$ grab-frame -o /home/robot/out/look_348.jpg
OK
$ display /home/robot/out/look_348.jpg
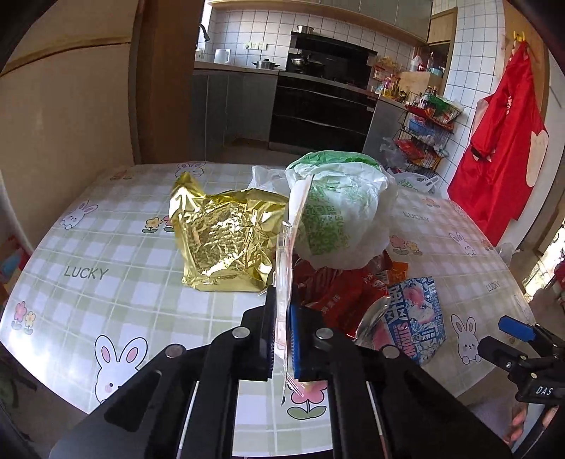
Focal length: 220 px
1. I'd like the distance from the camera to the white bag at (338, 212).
0.170 m.
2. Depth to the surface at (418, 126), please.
1.165 m.
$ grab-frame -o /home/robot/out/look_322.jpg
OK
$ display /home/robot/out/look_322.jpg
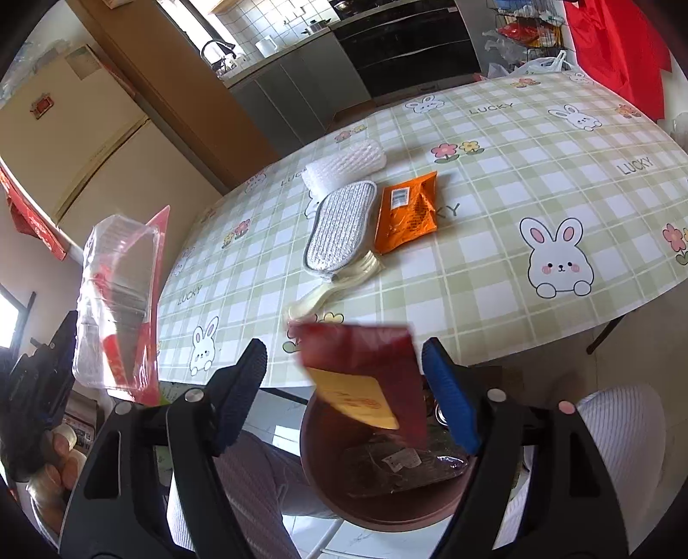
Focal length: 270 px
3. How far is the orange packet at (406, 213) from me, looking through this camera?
0.297 m.
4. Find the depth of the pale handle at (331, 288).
0.280 m.
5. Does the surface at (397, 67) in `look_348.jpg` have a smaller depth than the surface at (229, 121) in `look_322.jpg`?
No.
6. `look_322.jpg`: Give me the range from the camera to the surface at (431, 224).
0.262 m.
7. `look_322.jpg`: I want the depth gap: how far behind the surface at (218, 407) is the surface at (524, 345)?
0.100 m.
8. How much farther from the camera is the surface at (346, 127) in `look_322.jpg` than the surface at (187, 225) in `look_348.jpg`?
0.366 m.
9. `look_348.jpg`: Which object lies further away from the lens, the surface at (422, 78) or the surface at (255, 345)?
The surface at (422, 78).
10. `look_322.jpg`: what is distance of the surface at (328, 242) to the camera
0.315 m.
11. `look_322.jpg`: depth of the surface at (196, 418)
0.061 m.
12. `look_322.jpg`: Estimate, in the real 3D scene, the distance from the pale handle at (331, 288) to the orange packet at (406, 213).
0.123 m.
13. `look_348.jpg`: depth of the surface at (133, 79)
0.444 m.
